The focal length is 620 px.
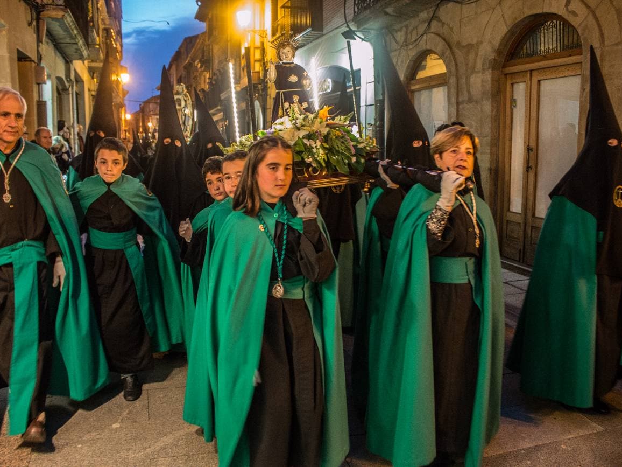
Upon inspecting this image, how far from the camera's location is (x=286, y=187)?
310 cm

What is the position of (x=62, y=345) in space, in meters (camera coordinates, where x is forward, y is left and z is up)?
(4.29, 1.71, -0.77)

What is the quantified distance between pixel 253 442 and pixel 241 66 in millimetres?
27026

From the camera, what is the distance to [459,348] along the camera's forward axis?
11.1 ft

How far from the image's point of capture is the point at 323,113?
13.7ft

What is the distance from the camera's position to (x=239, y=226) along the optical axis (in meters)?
3.07

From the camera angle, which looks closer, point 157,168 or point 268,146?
point 268,146

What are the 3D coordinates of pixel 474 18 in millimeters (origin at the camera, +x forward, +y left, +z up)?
(9288, -2454, 3216)

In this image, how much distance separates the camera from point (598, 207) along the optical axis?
4053mm

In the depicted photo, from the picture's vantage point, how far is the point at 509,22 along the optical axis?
8.47 m

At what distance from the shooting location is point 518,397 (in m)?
4.56

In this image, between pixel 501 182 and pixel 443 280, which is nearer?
pixel 443 280

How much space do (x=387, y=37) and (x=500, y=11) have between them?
12.9ft

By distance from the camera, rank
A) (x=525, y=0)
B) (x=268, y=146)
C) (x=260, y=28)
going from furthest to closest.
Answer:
(x=260, y=28)
(x=525, y=0)
(x=268, y=146)

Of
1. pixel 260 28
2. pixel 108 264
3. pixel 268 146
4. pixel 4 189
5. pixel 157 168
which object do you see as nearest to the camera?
pixel 268 146

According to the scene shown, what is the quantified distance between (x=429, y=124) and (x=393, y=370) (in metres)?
8.77

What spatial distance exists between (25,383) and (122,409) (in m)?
0.77

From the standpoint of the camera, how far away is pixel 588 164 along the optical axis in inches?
161

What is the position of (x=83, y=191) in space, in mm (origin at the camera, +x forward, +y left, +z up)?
(4696, 1718, 316)

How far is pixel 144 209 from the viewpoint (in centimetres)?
487

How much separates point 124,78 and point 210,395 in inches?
1246

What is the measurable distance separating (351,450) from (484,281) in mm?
1351

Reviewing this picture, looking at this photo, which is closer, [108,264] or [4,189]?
[4,189]
